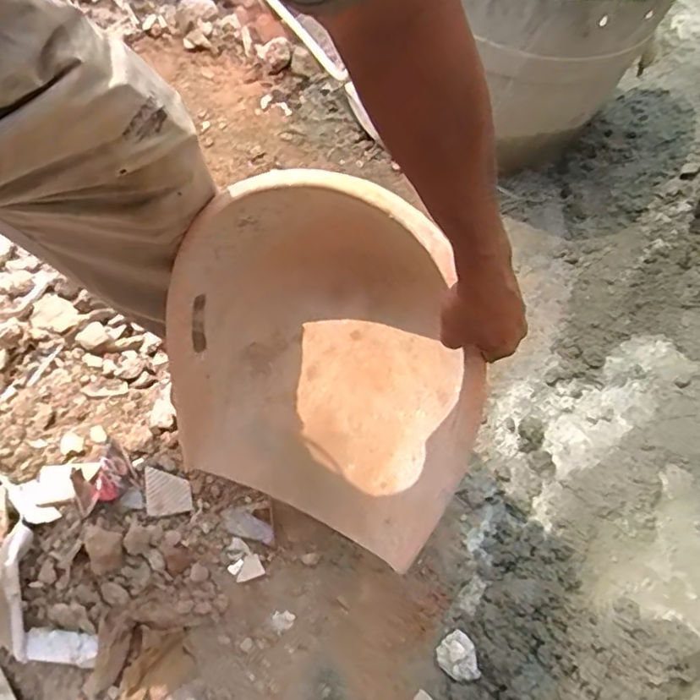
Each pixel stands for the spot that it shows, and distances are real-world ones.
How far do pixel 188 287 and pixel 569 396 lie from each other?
27.10 inches

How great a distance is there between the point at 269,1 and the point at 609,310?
1050mm

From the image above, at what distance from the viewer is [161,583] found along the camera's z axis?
82.4 centimetres

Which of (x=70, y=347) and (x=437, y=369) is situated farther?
(x=70, y=347)

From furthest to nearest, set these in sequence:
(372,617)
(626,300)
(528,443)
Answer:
(626,300)
(528,443)
(372,617)

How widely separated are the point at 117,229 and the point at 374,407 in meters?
0.376

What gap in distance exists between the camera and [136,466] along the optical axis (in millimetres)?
906

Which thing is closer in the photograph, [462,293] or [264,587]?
[462,293]

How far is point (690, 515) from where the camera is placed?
0.939 m

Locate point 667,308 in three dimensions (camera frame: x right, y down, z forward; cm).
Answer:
(59.7, -7.9, 110.9)

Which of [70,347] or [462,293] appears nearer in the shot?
[462,293]

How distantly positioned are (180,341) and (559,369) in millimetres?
673

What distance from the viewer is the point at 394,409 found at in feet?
2.408

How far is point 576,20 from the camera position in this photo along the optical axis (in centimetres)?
95.3

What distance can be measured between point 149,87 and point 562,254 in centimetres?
87.7

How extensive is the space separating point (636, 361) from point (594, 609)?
450 mm

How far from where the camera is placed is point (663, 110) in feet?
4.140

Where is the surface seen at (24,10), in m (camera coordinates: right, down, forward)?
(-0.253, -0.264, 0.459)

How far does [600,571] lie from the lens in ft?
2.941

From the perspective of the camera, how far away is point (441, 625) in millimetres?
866

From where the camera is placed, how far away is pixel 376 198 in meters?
0.597

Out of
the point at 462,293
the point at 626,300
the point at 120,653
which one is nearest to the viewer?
the point at 462,293

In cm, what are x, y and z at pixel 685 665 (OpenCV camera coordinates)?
(45.7, 43.1, 80.5)
